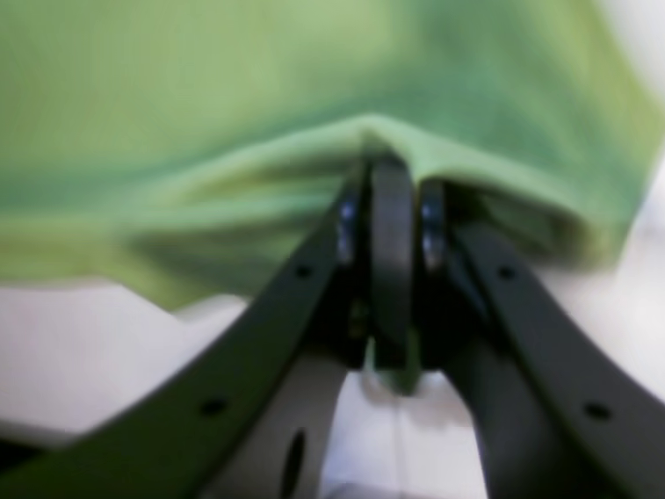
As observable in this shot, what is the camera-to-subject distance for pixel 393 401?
0.22 metres

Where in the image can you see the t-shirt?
(148,52)

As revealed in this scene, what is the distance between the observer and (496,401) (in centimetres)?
7.3

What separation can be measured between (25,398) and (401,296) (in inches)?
14.06

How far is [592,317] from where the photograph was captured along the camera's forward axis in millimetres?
161

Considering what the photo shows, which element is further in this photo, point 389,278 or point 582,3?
point 582,3

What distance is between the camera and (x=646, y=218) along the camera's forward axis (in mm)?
141

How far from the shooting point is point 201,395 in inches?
2.47

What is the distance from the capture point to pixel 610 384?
58mm

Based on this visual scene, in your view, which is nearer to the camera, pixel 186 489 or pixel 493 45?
pixel 186 489

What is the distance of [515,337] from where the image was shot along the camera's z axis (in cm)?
6.6

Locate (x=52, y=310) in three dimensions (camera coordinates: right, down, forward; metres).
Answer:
(-0.165, 0.036, 0.316)

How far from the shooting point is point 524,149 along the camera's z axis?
0.461 ft

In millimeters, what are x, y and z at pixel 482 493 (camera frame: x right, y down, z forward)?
(67, 108, 208)

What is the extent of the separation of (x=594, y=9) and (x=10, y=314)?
0.36 meters

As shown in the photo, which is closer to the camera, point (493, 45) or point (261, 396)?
point (261, 396)

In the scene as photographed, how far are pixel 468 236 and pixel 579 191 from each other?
0.07m
